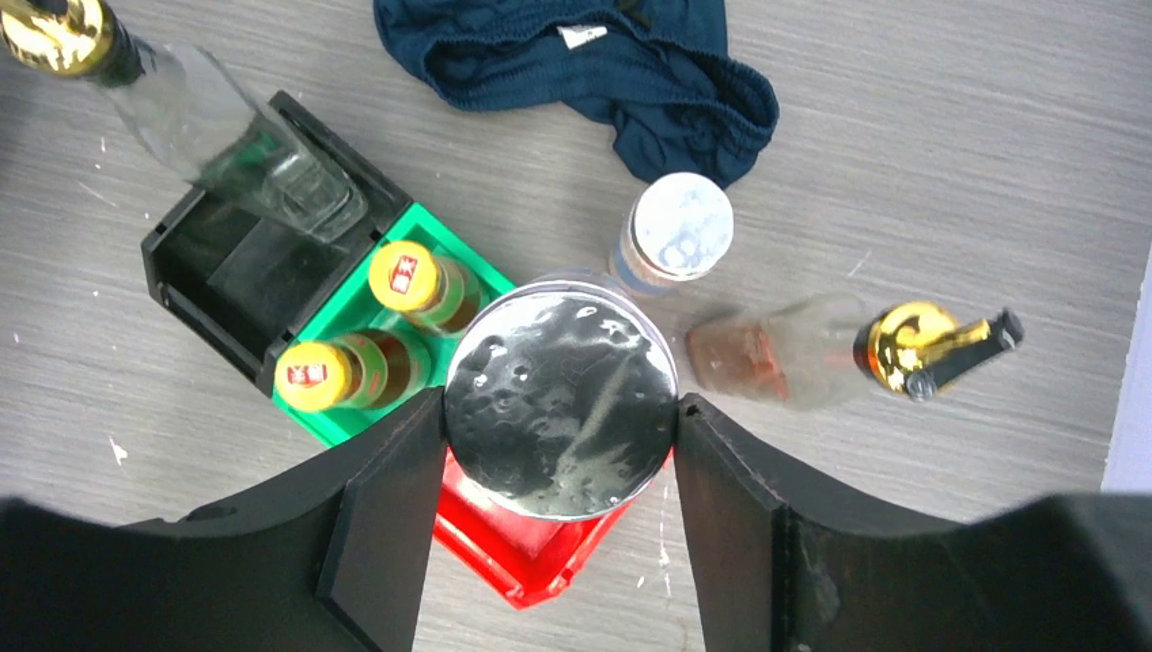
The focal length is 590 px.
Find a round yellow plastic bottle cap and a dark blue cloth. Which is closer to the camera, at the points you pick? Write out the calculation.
Round yellow plastic bottle cap: pixel (401, 270), depth ≈ 27.8 cm
Dark blue cloth: pixel (650, 80), depth ≈ 42.8 cm
Depths: 27.8 < 42.8
Answer: round yellow plastic bottle cap
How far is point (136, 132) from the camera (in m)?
0.265
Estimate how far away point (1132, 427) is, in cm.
48.1
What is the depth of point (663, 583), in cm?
46.7
